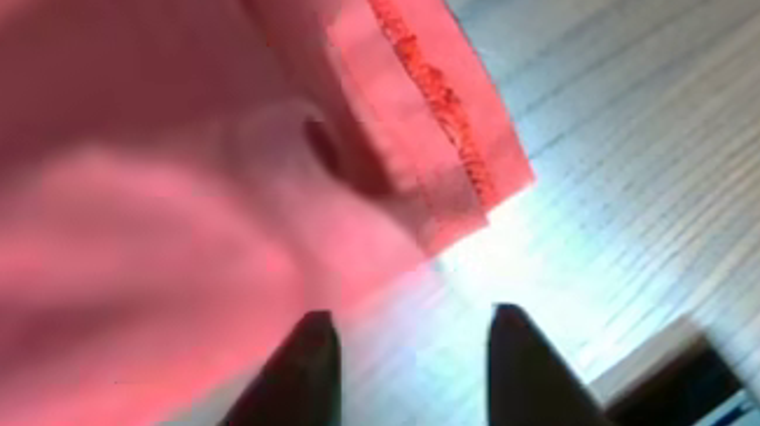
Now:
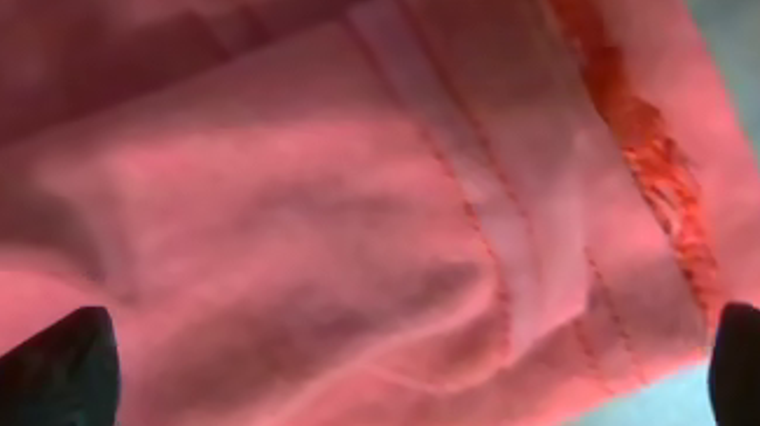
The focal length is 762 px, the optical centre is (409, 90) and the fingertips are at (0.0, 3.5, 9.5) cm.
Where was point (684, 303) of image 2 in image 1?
[468, 191]
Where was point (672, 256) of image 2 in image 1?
[459, 163]
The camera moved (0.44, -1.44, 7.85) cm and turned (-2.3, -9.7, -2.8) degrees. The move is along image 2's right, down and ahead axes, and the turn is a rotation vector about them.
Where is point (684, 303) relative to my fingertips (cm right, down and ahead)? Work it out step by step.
In image 1: (468, 191)
Lens distortion: small
Corrected for the turn = (468, 191) rotated by (2.3, 9.7, 2.8) degrees = (596, 168)
Disparity in y = 168 - 303 = -135 px
Pixels from centre = 168 - 90 = 78 px
Depth = (focal length · move down - pixels from centre · move ahead) / disparity = (762 · (-1.44) - 78 · 7.85) / (-135) = (-1097.28 - 612.3) / (-135) = -1709.58 / (-135) = 12.7 cm
Right of the camera = (x - centre x) · depth / focal length = (684 - 409) · 12.7 / 762 = 4.6 cm
Down from the camera = (y - centre y) · depth / focal length = (303 - 90) · 12.7 / 762 = 3.5 cm
Offset = (right, down, depth) - fingertips = (4.6, 3.5, 12.7) - (0.0, 3.5, 9.5) = (4.6, 0.0, 3.2) cm
If I closed now, would that point be between the fingertips? no
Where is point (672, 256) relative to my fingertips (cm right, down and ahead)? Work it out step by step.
In image 1: (459, 163)
Lens distortion: small
Corrected for the turn = (459, 163) rotated by (2.3, 9.7, 2.8) degrees = (588, 139)
Disparity in y = 139 - 256 = -117 px
Pixels from centre = 139 - 90 = 49 px
Depth = (focal length · move down - pixels from centre · move ahead) / disparity = (762 · (-1.44) - 49 · 7.85) / (-117) = (-1097.28 - 384.65) / (-117) = -1481.93 / (-117) = 12.7 cm
Right of the camera = (x - centre x) · depth / focal length = (672 - 409) · 12.7 / 762 = 4.4 cm
Down from the camera = (y - centre y) · depth / focal length = (256 - 90) · 12.7 / 762 = 2.8 cm
Offset = (right, down, depth) - fingertips = (4.4, 2.8, 12.7) - (0.0, 3.5, 9.5) = (4.4, -0.7, 3.2) cm
If I closed now, would that point be between the fingertips? no
